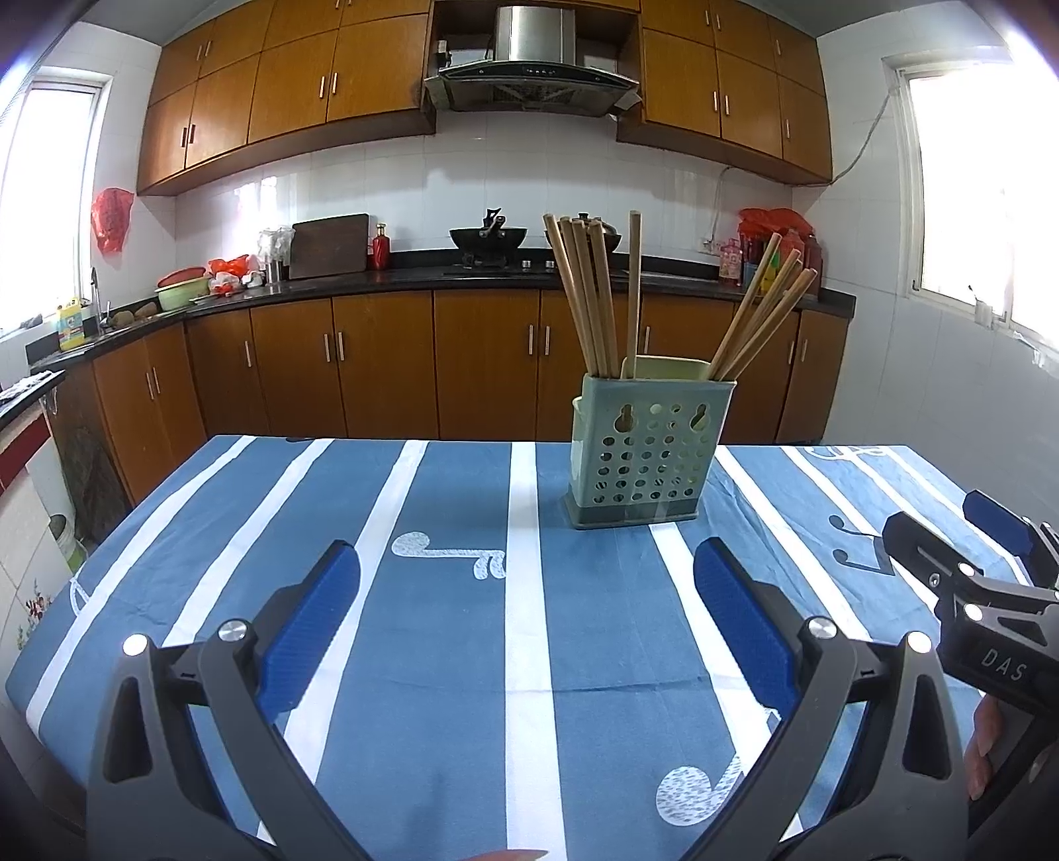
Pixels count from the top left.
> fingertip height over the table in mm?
144 millimeters
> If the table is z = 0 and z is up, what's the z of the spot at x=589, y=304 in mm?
200 millimeters
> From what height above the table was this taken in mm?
232 millimeters
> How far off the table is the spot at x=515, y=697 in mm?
0 millimeters
